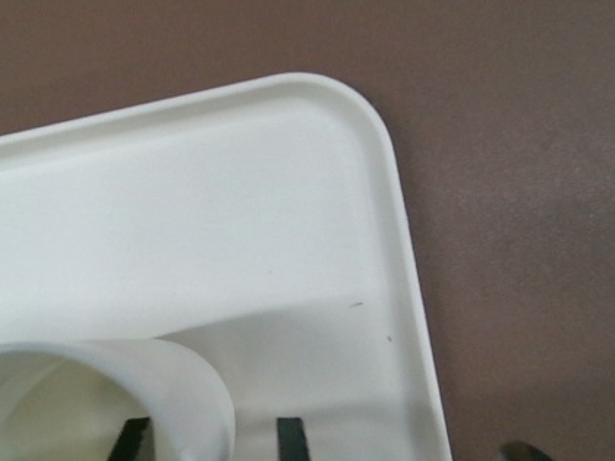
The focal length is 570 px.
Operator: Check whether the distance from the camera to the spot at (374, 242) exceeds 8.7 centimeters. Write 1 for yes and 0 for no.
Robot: 1
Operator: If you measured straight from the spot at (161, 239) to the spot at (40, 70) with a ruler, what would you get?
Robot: 8.5 centimeters
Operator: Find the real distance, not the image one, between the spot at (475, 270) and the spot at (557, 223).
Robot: 3.1 centimeters
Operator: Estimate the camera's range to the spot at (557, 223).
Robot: 19.9 centimeters
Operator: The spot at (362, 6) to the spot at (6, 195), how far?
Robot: 15.1 centimeters
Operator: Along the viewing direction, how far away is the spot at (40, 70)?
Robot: 21.4 centimeters
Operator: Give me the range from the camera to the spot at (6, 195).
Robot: 20.7 centimeters
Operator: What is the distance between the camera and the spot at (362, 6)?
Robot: 21.0 centimeters
